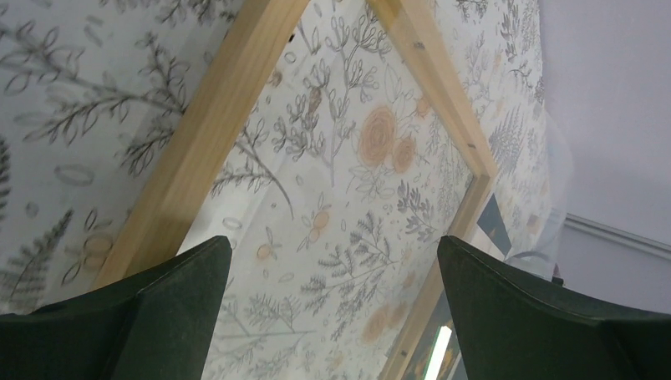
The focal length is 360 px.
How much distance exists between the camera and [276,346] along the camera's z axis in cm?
22.3

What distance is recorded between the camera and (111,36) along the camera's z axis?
0.111 m

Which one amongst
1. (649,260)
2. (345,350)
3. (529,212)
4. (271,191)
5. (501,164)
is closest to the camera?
(271,191)

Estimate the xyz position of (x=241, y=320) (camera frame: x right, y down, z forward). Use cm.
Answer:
(-5.1, 7.0, 19.2)

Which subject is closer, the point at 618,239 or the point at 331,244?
the point at 331,244

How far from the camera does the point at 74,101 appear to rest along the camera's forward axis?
0.109m

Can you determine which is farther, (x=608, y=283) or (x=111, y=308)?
(x=608, y=283)

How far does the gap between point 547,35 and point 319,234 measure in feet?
1.248

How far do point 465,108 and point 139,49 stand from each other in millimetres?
233

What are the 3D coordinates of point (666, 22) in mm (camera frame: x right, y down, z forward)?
(308, -156, 329)

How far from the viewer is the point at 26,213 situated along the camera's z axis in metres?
0.109

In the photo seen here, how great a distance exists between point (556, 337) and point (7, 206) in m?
0.145

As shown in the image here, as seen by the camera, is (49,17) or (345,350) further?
(345,350)

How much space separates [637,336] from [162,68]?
0.142 meters

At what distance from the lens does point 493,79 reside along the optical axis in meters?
0.347

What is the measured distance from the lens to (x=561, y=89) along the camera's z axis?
486 mm

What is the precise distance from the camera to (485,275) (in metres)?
0.101

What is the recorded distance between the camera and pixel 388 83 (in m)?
0.222

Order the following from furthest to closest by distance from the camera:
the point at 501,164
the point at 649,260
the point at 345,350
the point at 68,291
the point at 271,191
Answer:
the point at 649,260, the point at 501,164, the point at 345,350, the point at 271,191, the point at 68,291

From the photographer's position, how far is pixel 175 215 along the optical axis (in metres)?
0.130

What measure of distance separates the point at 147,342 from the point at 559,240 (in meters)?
1.084

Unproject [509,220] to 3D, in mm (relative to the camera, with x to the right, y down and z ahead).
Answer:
(289, 51, 588)

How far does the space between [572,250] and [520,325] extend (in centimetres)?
103.1
